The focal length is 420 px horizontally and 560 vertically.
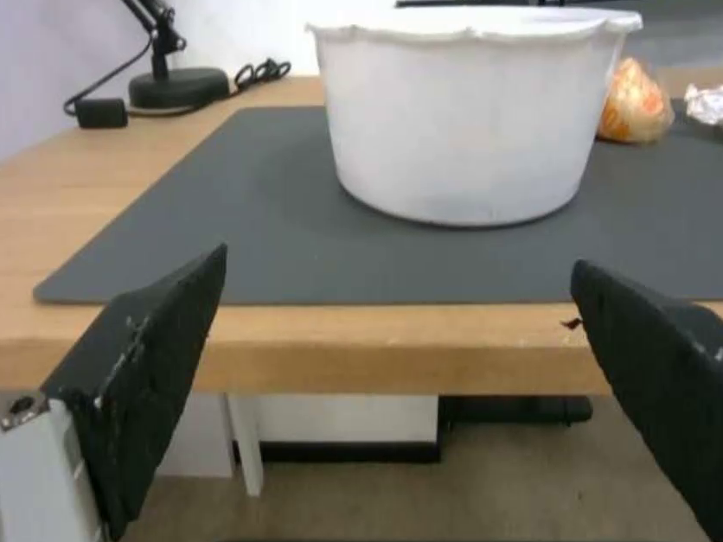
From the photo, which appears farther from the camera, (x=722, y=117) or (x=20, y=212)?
(x=722, y=117)

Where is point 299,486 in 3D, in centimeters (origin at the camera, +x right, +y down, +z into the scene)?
(-15.7, 41.2, 107.3)

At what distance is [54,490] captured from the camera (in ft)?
0.20

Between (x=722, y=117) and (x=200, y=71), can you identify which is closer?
(x=722, y=117)

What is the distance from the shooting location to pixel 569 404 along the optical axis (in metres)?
1.23

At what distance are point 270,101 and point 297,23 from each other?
24.4 cm

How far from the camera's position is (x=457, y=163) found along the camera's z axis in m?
0.24

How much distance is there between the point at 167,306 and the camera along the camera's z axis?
9.1 centimetres

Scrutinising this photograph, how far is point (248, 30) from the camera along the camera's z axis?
0.78 meters

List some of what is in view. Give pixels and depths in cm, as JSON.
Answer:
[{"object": "white bowl", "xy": [465, 111], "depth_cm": 22.2}]

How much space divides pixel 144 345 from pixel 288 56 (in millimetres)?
780

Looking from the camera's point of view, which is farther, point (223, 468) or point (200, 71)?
point (223, 468)

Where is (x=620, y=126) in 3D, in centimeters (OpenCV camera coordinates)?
(24.0, -10.0, 38.4)

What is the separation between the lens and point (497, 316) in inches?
7.89

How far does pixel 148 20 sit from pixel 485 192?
568 mm

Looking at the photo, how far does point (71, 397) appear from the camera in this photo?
7.0cm

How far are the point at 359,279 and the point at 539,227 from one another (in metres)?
0.12

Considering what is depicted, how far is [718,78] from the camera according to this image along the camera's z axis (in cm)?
63.3
